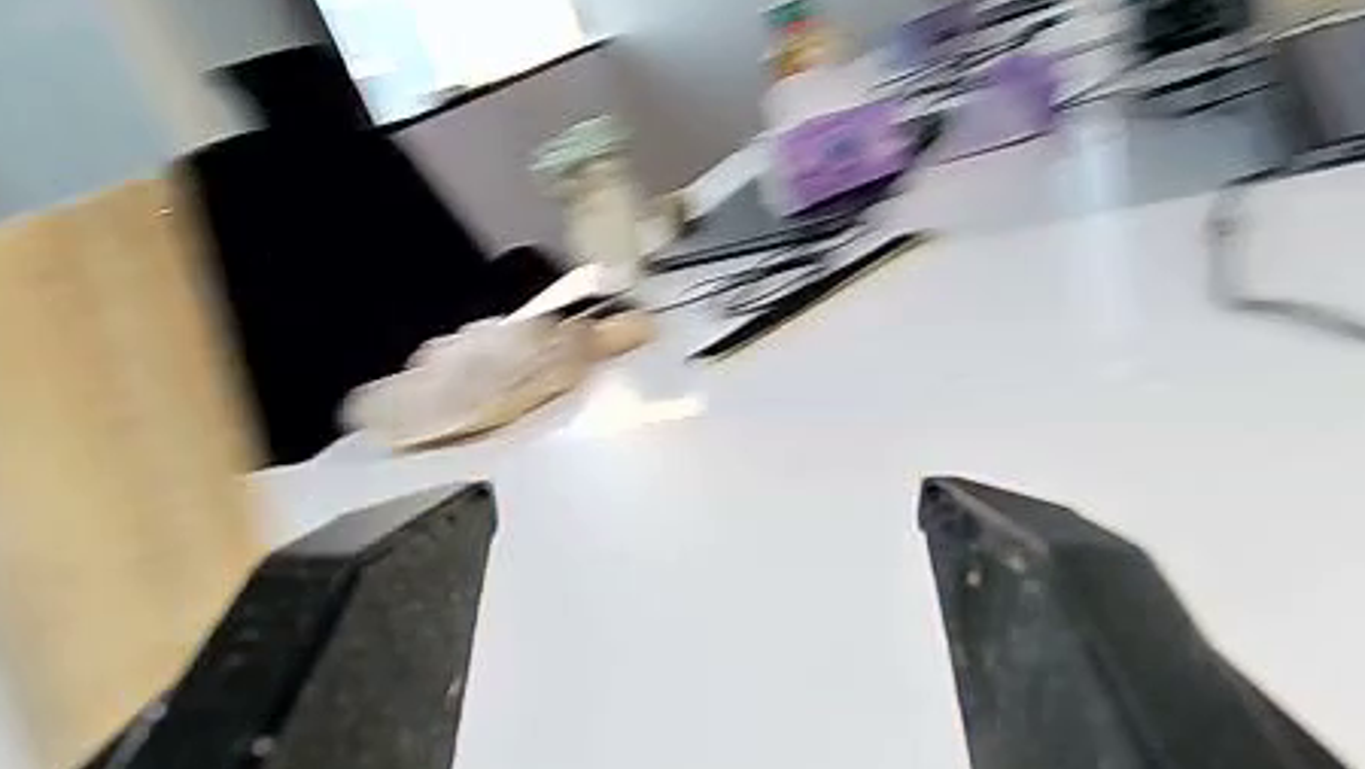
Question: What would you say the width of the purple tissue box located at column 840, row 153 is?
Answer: 71 millimetres

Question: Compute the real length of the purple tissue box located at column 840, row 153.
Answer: 123 millimetres

